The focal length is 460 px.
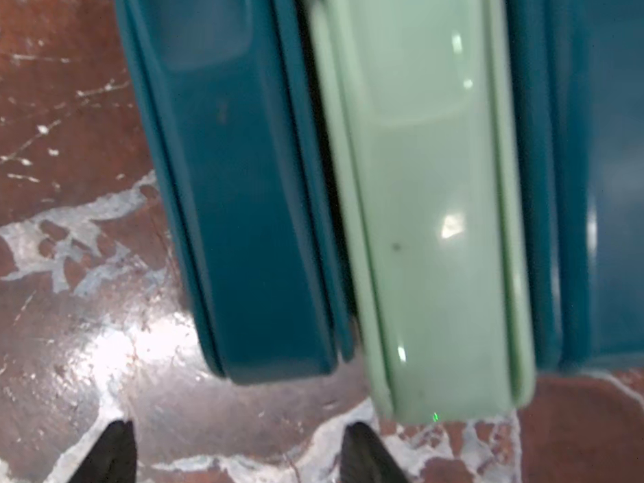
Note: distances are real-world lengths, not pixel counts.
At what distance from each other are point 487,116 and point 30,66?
9.3 cm

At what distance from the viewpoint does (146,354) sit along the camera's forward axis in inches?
4.75

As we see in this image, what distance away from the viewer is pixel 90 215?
10.5 centimetres

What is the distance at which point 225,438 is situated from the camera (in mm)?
132

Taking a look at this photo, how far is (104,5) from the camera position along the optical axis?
8.7 centimetres

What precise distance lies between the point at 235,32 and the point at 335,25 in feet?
0.046

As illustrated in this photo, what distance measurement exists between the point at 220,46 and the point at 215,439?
0.342ft

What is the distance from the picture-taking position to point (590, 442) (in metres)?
0.136

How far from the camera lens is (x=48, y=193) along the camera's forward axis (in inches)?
4.02

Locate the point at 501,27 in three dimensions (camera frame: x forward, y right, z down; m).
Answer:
(0.066, 0.024, -0.027)

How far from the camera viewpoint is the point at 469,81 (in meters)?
0.067

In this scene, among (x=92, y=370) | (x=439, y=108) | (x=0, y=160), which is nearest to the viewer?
(x=439, y=108)

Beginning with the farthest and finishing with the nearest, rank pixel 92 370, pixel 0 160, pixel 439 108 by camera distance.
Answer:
pixel 92 370 → pixel 0 160 → pixel 439 108

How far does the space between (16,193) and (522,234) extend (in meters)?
0.108

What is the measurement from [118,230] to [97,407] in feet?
0.168

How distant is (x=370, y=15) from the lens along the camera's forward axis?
0.062m

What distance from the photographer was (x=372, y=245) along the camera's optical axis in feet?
0.253

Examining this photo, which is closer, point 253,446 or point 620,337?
point 620,337

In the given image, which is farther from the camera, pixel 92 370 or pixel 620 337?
pixel 92 370

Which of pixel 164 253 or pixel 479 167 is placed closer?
pixel 479 167

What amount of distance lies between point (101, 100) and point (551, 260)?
9.1cm

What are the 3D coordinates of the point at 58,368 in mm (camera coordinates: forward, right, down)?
(121, -73, 33)

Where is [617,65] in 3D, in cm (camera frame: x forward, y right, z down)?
(6.7, 3.8, -2.2)
